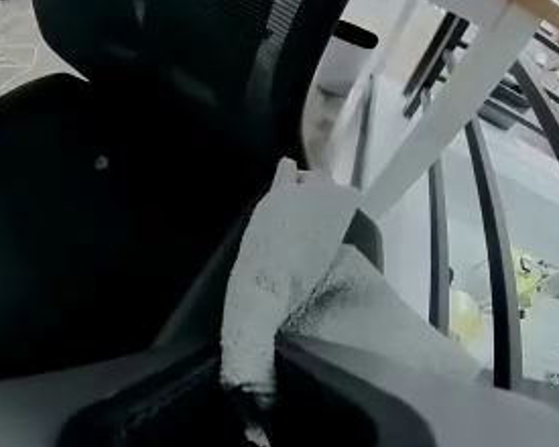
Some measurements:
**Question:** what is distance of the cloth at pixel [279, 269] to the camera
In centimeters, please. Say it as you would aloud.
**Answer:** Twelve centimetres.

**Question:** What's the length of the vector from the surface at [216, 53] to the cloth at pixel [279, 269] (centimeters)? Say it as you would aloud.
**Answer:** Twenty-five centimetres.

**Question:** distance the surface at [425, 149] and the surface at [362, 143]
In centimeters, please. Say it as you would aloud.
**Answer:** Sixty-four centimetres.

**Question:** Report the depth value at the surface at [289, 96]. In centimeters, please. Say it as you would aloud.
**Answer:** Twenty-six centimetres.

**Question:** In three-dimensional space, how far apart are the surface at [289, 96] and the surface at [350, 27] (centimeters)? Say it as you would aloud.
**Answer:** One hundred sixteen centimetres.

